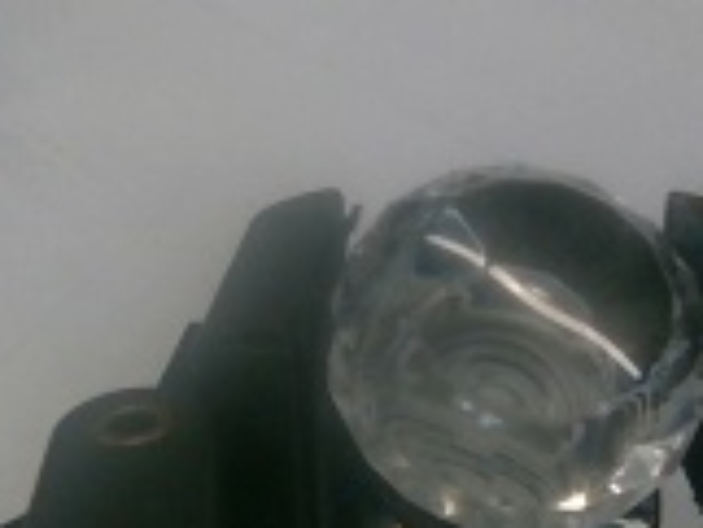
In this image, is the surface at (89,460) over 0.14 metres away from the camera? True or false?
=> false
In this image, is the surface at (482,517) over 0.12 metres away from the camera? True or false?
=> false
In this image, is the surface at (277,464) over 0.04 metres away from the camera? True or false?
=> true
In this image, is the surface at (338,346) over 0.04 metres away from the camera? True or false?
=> true
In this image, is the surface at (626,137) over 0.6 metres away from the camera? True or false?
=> false
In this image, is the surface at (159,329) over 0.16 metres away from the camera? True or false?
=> true
